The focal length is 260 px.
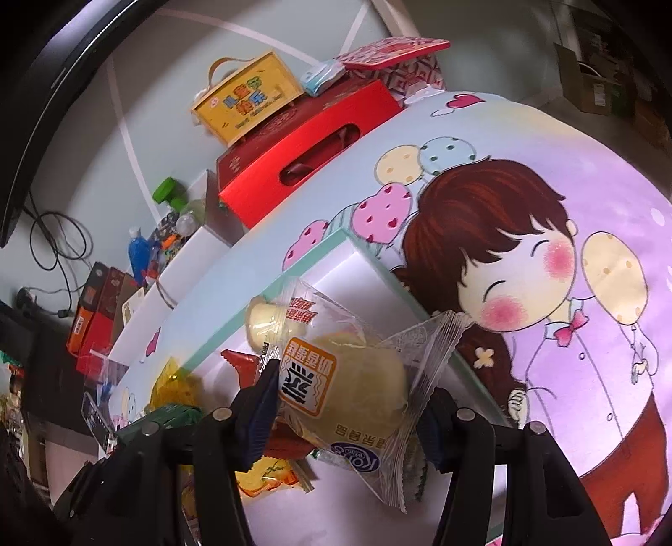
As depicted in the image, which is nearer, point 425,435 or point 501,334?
point 425,435

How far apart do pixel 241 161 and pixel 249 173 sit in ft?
0.20

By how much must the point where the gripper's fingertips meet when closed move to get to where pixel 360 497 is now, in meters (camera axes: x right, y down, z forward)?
(0.012, 0.094, 0.001)

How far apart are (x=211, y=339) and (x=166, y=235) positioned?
455 mm

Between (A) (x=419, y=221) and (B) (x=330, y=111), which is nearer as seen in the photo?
(A) (x=419, y=221)

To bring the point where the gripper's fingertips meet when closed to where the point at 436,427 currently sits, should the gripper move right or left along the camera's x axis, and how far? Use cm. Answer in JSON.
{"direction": "right", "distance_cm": 3.0}

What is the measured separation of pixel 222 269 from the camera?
0.33 m

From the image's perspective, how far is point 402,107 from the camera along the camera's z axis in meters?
0.35

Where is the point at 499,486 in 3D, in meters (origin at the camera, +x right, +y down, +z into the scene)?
(0.091, 0.109, 0.096)

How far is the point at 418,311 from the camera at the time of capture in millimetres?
164

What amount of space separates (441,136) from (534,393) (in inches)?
9.95

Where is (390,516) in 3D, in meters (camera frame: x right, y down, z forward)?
(0.031, 0.137, 0.116)

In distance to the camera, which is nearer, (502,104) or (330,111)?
(502,104)

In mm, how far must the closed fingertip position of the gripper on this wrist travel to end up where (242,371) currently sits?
79

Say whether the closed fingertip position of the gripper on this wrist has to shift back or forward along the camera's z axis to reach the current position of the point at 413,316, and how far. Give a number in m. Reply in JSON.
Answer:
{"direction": "forward", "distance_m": 0.043}

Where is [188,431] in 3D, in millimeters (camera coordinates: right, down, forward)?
(-52, 46, 68)

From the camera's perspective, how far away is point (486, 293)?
0.15m

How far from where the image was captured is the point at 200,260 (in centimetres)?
37.1

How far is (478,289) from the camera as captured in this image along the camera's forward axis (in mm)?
153

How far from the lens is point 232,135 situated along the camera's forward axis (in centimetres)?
42.9

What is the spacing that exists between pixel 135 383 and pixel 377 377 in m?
0.48

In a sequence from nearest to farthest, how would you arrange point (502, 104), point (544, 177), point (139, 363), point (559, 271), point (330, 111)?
point (559, 271)
point (544, 177)
point (502, 104)
point (330, 111)
point (139, 363)

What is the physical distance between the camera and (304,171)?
373 mm

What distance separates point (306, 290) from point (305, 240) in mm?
157

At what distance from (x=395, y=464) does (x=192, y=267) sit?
406 millimetres

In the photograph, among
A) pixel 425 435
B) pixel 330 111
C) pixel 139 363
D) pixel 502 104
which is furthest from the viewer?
pixel 139 363

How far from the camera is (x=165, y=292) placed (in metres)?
0.38
